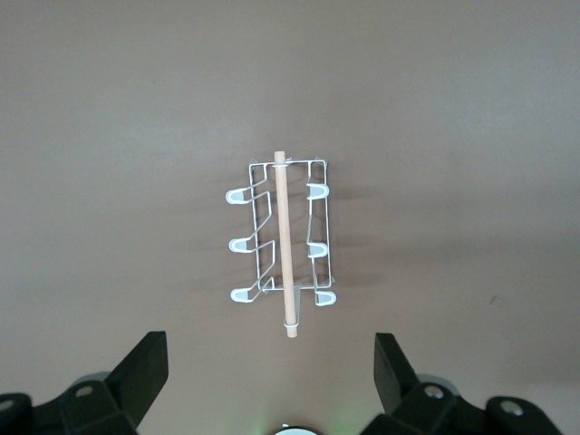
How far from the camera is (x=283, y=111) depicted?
600 millimetres

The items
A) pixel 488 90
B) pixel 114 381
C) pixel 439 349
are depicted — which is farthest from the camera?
pixel 439 349

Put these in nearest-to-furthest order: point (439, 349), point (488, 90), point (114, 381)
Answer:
point (114, 381), point (488, 90), point (439, 349)

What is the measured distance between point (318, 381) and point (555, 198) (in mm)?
542

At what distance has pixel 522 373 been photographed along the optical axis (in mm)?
659

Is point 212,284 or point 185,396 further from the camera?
point 185,396

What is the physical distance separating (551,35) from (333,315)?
1.940 ft

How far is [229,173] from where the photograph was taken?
0.62 meters

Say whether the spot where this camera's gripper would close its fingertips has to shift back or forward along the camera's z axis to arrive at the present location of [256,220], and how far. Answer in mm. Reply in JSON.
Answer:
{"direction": "forward", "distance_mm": 468}

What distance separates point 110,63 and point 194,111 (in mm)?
166

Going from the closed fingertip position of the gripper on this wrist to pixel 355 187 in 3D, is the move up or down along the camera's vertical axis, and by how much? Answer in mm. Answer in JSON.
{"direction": "up", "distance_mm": 122}

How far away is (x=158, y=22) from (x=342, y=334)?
64.0 centimetres

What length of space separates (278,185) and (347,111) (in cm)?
23.5

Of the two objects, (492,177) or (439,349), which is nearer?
(492,177)

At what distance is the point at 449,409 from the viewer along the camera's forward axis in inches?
3.86

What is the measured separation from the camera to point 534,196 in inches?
23.77

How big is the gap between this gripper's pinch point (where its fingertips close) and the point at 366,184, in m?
0.49

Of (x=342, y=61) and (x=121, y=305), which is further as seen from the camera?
(x=121, y=305)

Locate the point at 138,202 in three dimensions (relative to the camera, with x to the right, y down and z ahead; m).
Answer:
(-0.282, -0.034, 0.638)

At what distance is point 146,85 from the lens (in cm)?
60.3

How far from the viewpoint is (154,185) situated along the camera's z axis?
0.63 meters

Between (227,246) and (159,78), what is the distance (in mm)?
314

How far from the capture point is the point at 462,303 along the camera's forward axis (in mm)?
641

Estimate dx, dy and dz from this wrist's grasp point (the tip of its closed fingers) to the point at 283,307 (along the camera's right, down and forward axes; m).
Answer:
(-0.008, 0.099, 0.495)

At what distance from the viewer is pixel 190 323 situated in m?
0.67

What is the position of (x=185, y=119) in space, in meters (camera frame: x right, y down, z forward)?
(-0.187, -0.178, 0.610)

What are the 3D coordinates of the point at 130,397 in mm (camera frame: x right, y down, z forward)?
(-55, 60, 119)
